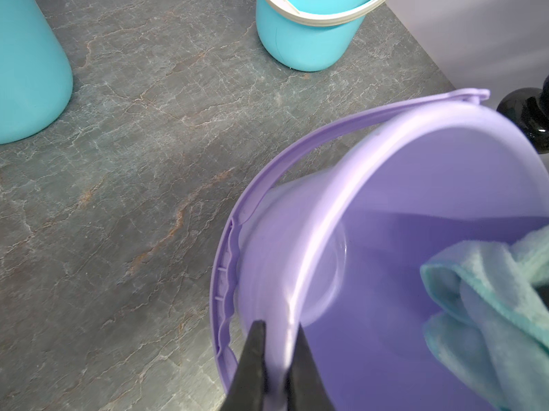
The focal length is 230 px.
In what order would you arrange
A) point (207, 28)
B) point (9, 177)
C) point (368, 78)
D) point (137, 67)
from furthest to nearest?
point (368, 78) > point (207, 28) > point (137, 67) > point (9, 177)

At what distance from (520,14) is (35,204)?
82.0cm

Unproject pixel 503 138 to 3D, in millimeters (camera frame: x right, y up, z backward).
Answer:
(111, 31, -115)

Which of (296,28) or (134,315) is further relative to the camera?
(296,28)

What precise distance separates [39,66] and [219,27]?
0.28 meters

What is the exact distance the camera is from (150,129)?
32.1 centimetres

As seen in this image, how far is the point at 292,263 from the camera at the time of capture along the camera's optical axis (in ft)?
0.25

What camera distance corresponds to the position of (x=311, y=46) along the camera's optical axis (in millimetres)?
358

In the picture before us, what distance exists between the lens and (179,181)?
12.12 inches

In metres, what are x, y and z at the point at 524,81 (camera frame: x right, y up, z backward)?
(0.492, 0.230, -0.463)

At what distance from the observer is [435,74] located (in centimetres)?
49.6

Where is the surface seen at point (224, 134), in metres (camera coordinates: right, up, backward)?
(-0.076, 0.099, -0.344)

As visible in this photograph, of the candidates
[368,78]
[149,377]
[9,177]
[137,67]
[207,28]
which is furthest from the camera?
[368,78]

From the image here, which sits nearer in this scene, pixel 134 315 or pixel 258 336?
pixel 258 336

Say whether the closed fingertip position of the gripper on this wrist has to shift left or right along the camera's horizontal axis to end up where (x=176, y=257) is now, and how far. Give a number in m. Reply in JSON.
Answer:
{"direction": "left", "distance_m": 0.117}

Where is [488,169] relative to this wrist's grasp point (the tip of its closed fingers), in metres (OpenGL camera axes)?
(0.120, 0.068, -0.035)

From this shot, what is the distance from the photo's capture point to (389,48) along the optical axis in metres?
0.49

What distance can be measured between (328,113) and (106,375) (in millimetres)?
441

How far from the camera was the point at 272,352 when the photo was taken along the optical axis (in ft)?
0.24

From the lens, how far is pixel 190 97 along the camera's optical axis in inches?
13.83

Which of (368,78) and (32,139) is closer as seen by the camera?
(32,139)

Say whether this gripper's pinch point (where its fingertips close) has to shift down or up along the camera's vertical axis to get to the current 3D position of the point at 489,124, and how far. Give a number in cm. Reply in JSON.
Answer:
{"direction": "up", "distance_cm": 8.5}

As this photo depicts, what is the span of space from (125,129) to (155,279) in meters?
0.20

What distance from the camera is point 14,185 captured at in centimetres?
26.6

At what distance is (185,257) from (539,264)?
29.1cm

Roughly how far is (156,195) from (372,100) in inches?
15.74

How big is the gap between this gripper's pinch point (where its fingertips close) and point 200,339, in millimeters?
205
